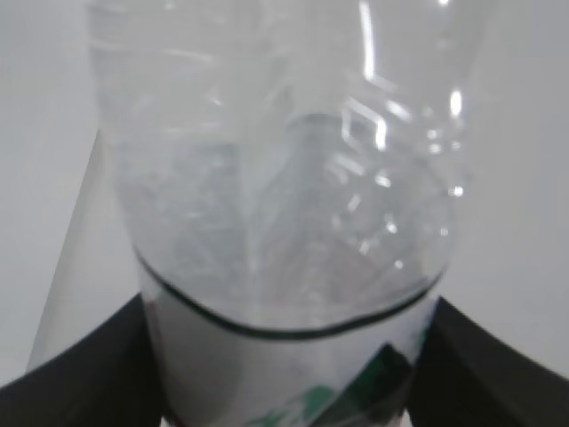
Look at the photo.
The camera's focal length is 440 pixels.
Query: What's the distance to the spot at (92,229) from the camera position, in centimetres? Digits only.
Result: 39.7
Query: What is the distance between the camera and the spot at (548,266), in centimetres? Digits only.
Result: 27.4
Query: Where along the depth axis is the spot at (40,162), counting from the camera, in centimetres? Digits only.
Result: 41.1
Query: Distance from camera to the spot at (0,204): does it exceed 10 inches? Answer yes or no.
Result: Yes
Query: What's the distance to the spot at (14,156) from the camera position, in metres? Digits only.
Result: 0.381
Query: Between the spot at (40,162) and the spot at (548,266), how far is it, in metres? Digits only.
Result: 0.423
